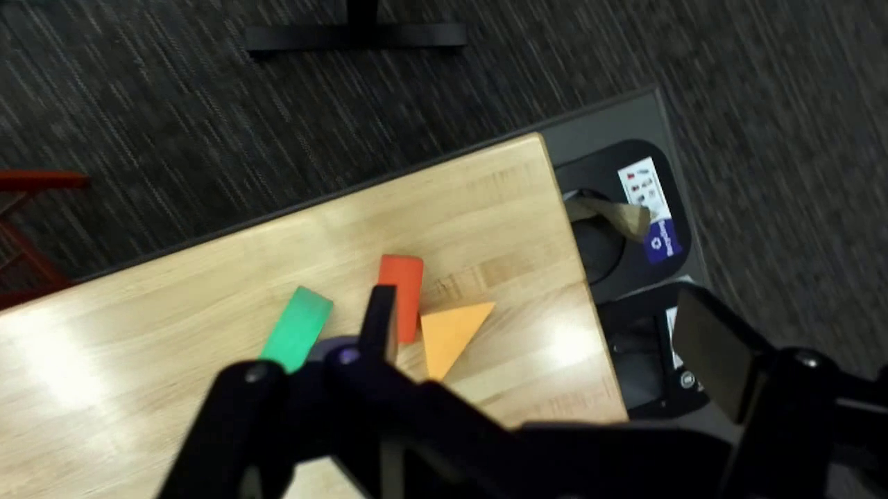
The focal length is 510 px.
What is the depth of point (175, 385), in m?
0.470
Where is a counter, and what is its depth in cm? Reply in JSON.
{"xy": [486, 190], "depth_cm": 50.8}
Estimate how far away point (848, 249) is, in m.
1.749
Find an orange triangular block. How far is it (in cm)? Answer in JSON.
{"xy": [452, 335], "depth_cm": 47.2}
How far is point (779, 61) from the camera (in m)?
1.644
